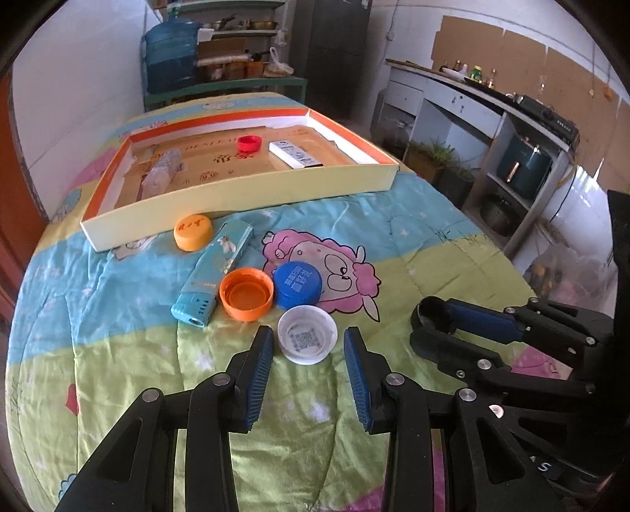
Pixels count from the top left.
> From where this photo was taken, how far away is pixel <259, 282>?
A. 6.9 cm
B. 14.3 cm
B
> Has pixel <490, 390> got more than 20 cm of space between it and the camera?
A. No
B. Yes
A
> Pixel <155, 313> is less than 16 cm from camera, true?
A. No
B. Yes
B
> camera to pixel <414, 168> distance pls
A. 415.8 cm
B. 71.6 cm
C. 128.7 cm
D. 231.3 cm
C
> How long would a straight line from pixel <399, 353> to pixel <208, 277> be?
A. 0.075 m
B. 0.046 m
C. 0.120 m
C
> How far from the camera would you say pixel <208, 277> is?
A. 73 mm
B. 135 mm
B
